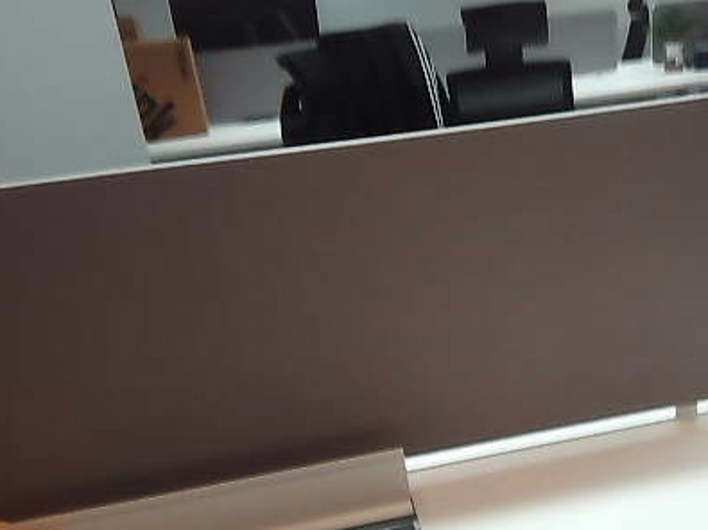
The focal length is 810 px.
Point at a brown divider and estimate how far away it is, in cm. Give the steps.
Location: (327, 301)
Opposite edges: (313, 148), (354, 452)
Apparent size = √((354 - 313)² + (452 - 148)²) = 307 px
True size ≈ 29.6 cm
Distance = focal length · true size / apparent size = 810 · 29.6 / 307 = 78.1 cm
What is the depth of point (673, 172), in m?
0.760
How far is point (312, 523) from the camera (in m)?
0.772
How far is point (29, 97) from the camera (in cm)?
199.9
